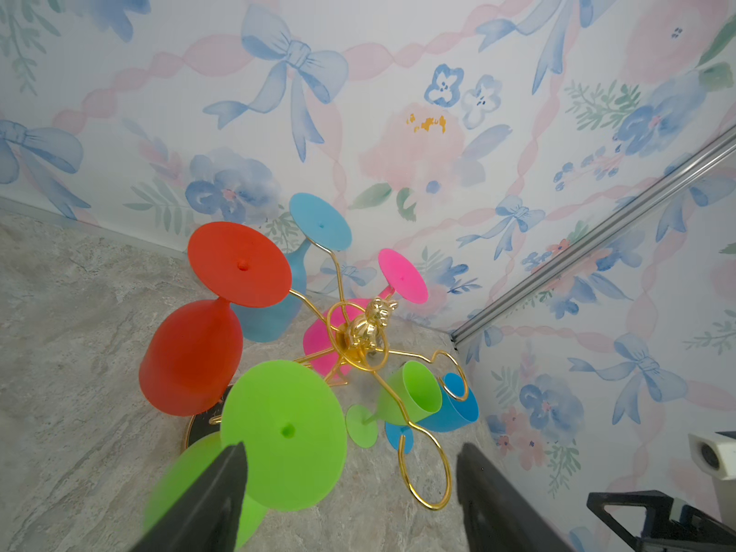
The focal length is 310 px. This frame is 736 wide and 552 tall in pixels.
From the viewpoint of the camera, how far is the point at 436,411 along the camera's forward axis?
48.4cm

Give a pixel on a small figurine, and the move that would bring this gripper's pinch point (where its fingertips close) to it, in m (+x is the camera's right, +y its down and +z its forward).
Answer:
[368,324], offset (0.005, -0.014, 0.170)

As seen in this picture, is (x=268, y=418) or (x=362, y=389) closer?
(x=268, y=418)

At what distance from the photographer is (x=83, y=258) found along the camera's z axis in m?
0.441

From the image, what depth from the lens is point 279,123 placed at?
468mm

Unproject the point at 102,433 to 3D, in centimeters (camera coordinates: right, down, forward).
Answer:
(-31.3, 17.3, 34.2)

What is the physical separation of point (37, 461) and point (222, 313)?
267 millimetres

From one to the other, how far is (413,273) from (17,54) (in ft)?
1.699

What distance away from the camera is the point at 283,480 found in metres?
0.151

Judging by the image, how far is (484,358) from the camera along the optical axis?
0.988 meters

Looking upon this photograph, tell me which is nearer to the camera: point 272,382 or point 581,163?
point 272,382

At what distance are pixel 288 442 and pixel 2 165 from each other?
22.62 inches

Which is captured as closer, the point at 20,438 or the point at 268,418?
the point at 268,418

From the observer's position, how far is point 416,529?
0.529 m

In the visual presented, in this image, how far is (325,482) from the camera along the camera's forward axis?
163 mm

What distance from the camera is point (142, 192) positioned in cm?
48.2

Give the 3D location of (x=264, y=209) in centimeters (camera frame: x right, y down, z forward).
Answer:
(-19.2, -11.3, 56.3)

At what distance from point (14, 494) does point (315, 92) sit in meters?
0.549
